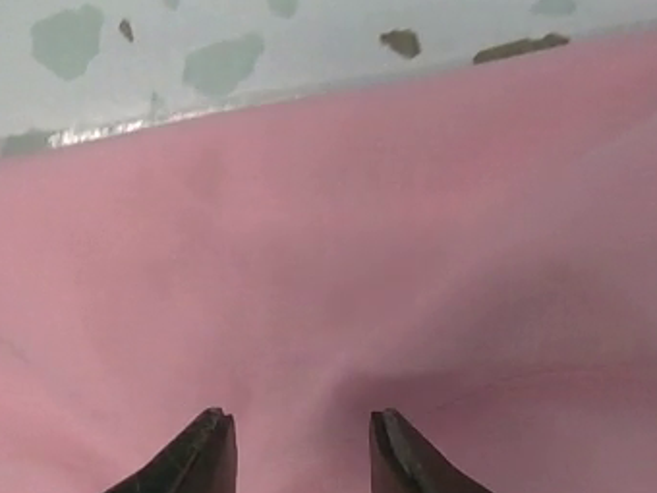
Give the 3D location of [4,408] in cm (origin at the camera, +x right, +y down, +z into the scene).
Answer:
(-9.2, 4.6, 20.8)

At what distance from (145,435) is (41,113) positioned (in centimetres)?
8.7

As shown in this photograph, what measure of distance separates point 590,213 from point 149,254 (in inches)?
4.01

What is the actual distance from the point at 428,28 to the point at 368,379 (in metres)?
0.077

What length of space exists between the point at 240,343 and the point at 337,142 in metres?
0.053

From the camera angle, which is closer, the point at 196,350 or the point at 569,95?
the point at 569,95

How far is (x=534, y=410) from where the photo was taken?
0.165 metres

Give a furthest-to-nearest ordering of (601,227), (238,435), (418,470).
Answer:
(238,435) → (601,227) → (418,470)

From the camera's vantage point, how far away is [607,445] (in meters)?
0.161

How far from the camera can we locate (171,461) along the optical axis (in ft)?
0.357

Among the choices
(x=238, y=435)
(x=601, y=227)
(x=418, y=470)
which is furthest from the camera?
(x=238, y=435)

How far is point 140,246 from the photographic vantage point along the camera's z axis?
7.39 inches

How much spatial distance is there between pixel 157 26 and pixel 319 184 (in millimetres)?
54

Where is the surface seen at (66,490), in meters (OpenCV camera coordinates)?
(-0.075, 0.069, 0.209)

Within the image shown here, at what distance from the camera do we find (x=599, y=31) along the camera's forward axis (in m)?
0.153

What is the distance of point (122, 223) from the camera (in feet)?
0.619

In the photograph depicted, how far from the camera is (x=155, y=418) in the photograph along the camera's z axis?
0.195 meters

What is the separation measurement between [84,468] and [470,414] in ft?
0.359

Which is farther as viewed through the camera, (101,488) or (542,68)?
(101,488)

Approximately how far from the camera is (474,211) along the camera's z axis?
0.533ft

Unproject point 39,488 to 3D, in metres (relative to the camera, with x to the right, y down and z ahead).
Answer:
(-0.084, 0.070, 0.212)

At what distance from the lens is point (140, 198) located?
18.7 cm

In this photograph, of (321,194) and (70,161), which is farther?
(70,161)
